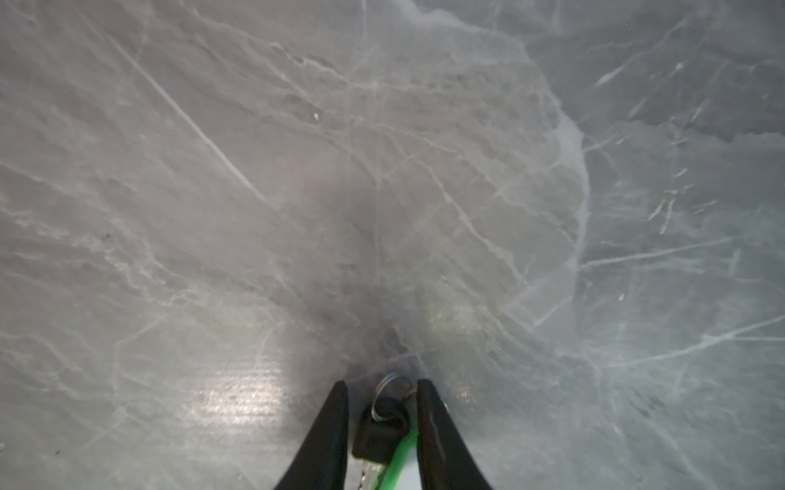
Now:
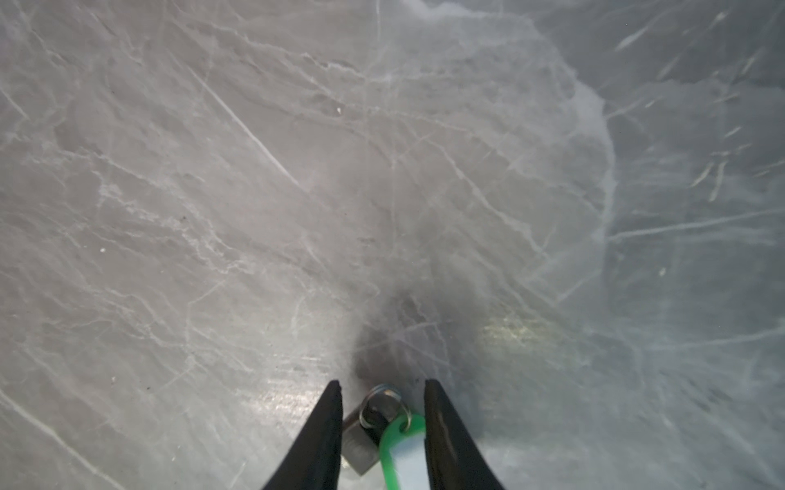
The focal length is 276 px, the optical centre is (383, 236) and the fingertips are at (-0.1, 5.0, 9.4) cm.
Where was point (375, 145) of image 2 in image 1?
[357, 161]
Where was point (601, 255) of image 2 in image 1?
[573, 282]
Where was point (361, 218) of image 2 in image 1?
[340, 242]
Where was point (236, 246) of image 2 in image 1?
[184, 273]
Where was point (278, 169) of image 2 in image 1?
[239, 181]
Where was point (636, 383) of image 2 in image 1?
[595, 398]
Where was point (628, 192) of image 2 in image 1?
[598, 223]
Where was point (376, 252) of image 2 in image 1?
[356, 280]
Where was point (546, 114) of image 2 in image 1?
[532, 142]
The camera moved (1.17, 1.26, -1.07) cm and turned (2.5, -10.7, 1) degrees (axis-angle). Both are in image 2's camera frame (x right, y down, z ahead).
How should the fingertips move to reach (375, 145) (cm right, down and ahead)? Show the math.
Match in image 1: (357, 161)
Lens distortion: small
Without the rotation = (357, 161) rotated by (-2.5, 10.7, -1) degrees = (408, 174)
Parallax in x = 408 - 375 = 33 px
Pixels from centre = 408 - 383 = 25 px
Depth = (focal length · move right - pixels from centre · move ahead) / parallax = (276 · 1.17 - 25 · (-1.07)) / 33 = (322.92 - (-26.75)) / 33 = 349.67 / 33 = 10.6 cm
Right of the camera ≈ -0.3 cm
Down from the camera ≈ -3.3 cm
Offset = (right, down, depth) - fingertips = (-0.3, -3.3, 10.6) - (-0.1, 5.0, 9.4) = (-0.2, -8.3, 1.2) cm
Between the fingers? no
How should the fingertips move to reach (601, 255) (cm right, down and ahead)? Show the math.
Match in image 1: (573, 282)
Lens distortion: small
Without the rotation = (573, 282) rotated by (-2.5, 10.7, -1) degrees = (665, 299)
Parallax in x = 665 - 601 = 64 px
Pixels from centre = 665 - 383 = 282 px
Depth = (focal length · move right - pixels from centre · move ahead) / parallax = (276 · 1.17 - 282 · (-1.07)) / 64 = (322.92 - (-301.74)) / 64 = 624.66 / 64 = 9.8 cm
Right of the camera = (x - centre x) · depth / focal length = (601 - 383) · 9.8 / 276 = 7.7 cm
Down from the camera = (y - centre y) · depth / focal length = (255 - 236) · 9.8 / 276 = 0.7 cm
Offset = (right, down, depth) - fingertips = (7.7, 0.7, 9.8) - (-0.1, 5.0, 9.4) = (7.8, -4.3, 0.4) cm
Between the fingers? no
